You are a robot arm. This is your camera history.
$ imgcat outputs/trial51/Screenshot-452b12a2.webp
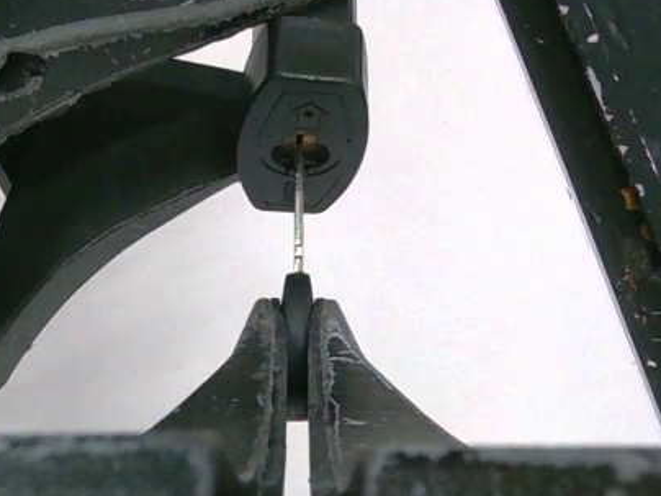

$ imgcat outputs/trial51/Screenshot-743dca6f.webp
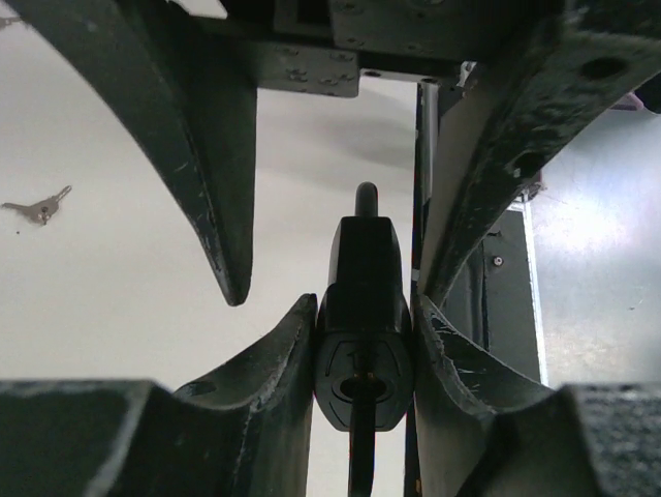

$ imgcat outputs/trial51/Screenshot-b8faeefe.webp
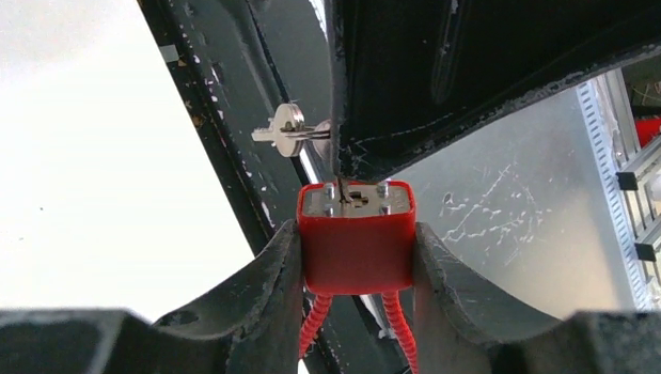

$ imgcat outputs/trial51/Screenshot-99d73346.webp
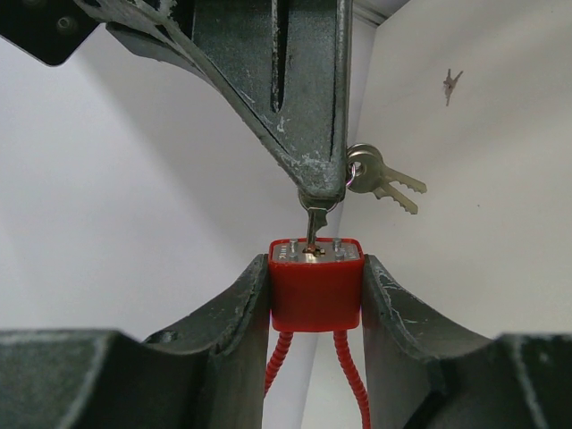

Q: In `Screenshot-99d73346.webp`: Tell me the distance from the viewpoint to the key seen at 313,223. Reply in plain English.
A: The key seen at 313,223 has a depth from the camera of 136 millimeters.
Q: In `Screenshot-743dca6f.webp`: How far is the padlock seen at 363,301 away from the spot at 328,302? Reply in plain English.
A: In the real scene, the padlock seen at 363,301 and the spot at 328,302 are separated by 9 millimeters, point to point.
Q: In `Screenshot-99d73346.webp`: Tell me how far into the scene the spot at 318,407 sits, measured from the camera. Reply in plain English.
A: The z-distance from the camera to the spot at 318,407 is 725 millimeters.
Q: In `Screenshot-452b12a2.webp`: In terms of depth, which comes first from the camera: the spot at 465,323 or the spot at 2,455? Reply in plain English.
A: When the spot at 465,323 and the spot at 2,455 are compared by distance to the camera, the closer is the spot at 2,455.
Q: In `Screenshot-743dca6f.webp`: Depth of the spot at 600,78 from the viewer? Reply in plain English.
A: The range from the camera to the spot at 600,78 is 76 millimeters.
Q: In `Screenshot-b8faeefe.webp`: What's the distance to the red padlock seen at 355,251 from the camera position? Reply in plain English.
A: From where the picture was taken, the red padlock seen at 355,251 is about 130 millimeters away.
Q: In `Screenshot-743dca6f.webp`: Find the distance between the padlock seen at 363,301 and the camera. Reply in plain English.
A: The padlock seen at 363,301 lies at roughly 118 millimeters from the camera.
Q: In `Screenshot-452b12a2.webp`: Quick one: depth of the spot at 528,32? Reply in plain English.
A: From where the picture was taken, the spot at 528,32 is about 301 millimeters away.
